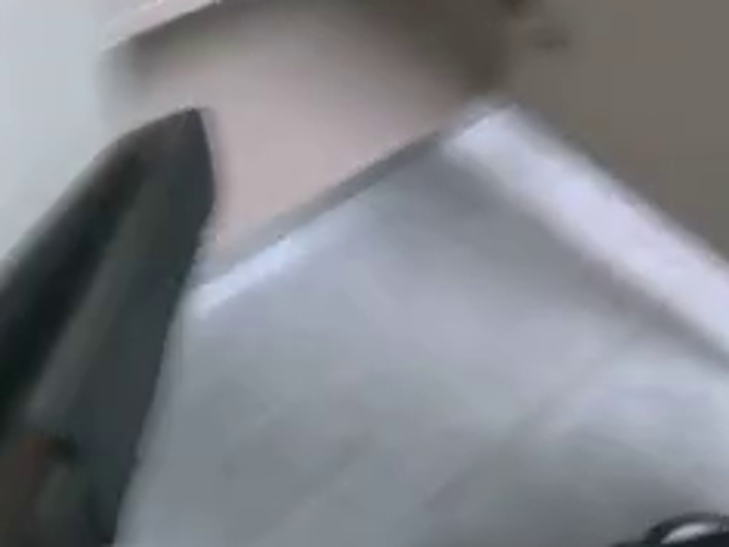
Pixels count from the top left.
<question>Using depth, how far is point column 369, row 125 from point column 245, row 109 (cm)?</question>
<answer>approximately 10.2 cm</answer>
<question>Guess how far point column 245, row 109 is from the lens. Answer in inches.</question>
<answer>approximately 32.0 in</answer>
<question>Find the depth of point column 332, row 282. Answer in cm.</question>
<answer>approximately 87.5 cm</answer>
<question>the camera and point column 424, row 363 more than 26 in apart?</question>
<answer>yes</answer>
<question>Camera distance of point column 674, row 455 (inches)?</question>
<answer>approximately 35.0 in</answer>
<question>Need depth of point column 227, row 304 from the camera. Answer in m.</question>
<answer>approximately 0.847 m</answer>
